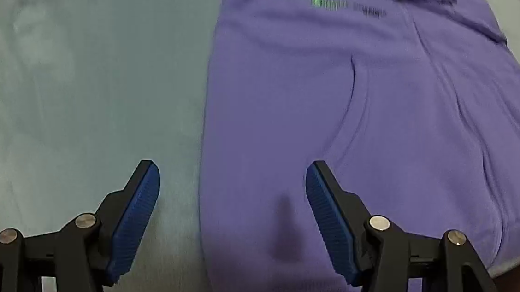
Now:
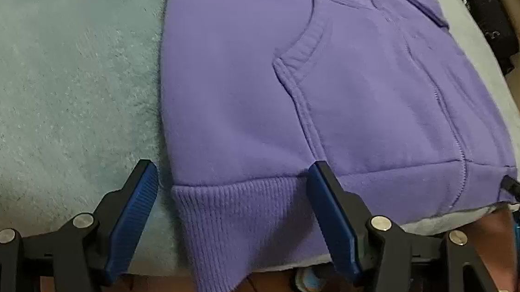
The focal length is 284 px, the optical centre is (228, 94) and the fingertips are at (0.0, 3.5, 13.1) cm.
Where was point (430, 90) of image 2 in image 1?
[475, 154]
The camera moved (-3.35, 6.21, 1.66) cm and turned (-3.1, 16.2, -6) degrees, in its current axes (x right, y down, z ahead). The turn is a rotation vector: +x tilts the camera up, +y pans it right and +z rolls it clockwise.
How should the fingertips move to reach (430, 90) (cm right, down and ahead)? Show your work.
In image 1: (475, 154)
Lens distortion: too large to triangulate
Depth by eye: about 20.3 cm
Right of the camera: about 17.7 cm
Down from the camera: about -0.4 cm
Offset = (right, down, depth) - fingertips = (17.7, -0.4, 20.3) - (0.0, 3.5, 13.1) = (17.7, -3.9, 7.2) cm
Between the fingers? no
